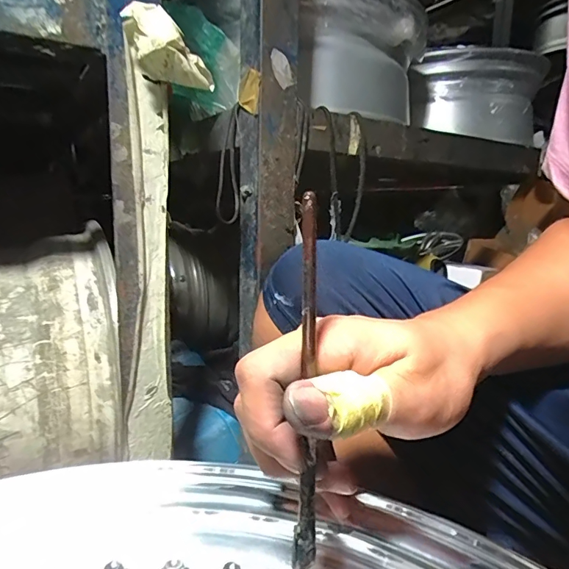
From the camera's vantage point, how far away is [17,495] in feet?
0.76

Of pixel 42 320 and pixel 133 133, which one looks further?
pixel 42 320

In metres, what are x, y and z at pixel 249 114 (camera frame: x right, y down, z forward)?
(-0.039, -0.188, 0.476)

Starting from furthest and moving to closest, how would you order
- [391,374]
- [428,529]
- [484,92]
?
[484,92], [428,529], [391,374]

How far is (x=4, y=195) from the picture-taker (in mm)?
1051

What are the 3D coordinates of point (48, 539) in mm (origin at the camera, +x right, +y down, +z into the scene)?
(-116, 126, 215)

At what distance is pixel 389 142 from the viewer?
0.57 metres

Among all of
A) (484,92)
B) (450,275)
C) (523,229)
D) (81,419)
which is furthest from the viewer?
(523,229)

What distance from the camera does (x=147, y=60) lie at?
33.4 cm

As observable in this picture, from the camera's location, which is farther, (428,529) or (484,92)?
(484,92)

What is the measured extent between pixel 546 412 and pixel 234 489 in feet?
0.70

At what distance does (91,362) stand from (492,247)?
38.61 inches

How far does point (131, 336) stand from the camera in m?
0.39

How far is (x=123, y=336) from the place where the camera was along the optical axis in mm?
384

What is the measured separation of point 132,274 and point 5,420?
20.0 cm

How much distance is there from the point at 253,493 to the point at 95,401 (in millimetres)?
276

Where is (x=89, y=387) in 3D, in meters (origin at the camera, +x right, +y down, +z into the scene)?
(-0.199, 0.105, 0.443)

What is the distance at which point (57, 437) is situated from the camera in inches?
17.33

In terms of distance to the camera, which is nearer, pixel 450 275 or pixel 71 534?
pixel 71 534

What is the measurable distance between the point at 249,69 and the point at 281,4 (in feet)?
0.24

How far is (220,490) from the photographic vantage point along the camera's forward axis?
23.9cm

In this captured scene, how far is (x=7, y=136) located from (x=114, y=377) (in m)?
0.71

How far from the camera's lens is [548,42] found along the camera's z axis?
2.16 metres
